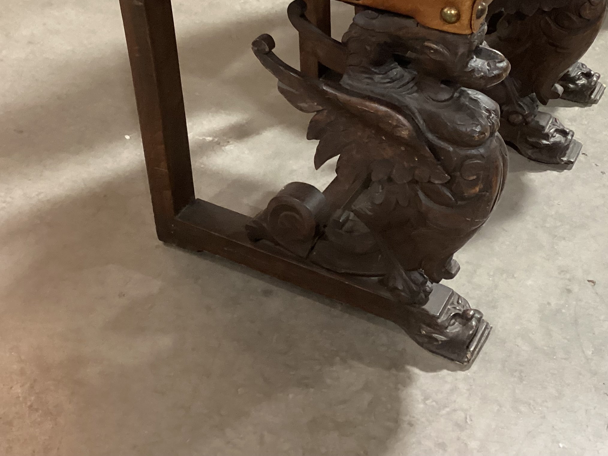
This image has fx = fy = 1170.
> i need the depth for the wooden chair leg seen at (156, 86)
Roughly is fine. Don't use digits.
One hundred forty-seven centimetres.
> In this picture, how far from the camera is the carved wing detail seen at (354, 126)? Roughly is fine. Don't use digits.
One hundred thirty-four centimetres.
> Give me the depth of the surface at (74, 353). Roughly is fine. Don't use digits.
One hundred forty-six centimetres.
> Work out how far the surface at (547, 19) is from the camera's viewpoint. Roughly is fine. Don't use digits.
One hundred sixty-nine centimetres.
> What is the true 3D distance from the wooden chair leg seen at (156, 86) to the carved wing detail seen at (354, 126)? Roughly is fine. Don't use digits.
Twenty-nine centimetres.
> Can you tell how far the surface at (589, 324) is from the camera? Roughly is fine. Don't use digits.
One hundred fifty centimetres.
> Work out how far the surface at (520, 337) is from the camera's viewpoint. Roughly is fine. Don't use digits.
One hundred forty-nine centimetres.
